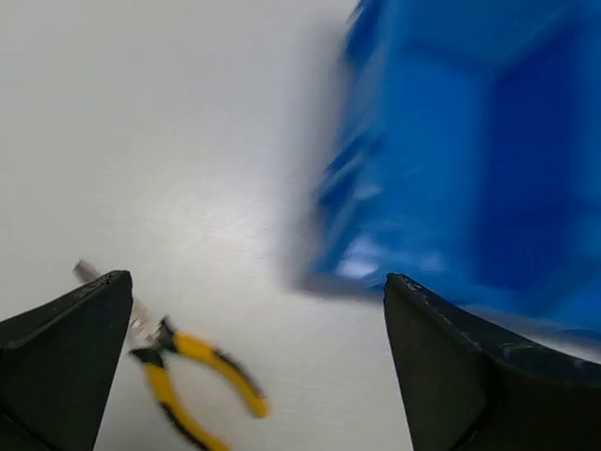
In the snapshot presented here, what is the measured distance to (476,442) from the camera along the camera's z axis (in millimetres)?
83

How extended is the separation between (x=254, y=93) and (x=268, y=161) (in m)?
0.058

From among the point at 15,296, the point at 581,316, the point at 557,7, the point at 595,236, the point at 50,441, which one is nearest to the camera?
the point at 50,441

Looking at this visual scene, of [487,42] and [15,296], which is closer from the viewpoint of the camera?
[15,296]

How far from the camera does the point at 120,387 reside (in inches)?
11.73

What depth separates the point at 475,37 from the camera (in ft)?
1.283

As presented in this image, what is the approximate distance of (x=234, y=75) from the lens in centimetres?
36.1

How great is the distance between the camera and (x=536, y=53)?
37.0 cm

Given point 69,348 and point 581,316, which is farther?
point 581,316

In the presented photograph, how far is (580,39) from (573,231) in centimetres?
14.1

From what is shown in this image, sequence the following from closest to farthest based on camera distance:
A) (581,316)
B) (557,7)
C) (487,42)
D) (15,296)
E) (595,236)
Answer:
(595,236)
(15,296)
(581,316)
(557,7)
(487,42)

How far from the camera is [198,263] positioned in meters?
0.327

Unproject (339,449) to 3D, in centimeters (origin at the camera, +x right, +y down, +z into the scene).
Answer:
(2.8, 16.1, 32.4)

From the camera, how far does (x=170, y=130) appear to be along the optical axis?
0.341 meters

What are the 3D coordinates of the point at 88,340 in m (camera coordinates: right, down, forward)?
(-0.054, 0.029, 0.112)

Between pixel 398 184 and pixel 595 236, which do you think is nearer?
pixel 595 236

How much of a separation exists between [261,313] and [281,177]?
0.105 m

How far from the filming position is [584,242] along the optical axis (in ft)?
0.906

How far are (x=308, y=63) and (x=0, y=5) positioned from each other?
0.792ft

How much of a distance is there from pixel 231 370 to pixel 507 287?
0.204 meters

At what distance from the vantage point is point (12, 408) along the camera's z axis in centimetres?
7.9

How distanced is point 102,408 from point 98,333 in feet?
0.073

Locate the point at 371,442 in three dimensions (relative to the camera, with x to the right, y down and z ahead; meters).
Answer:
(0.051, 0.158, 0.330)
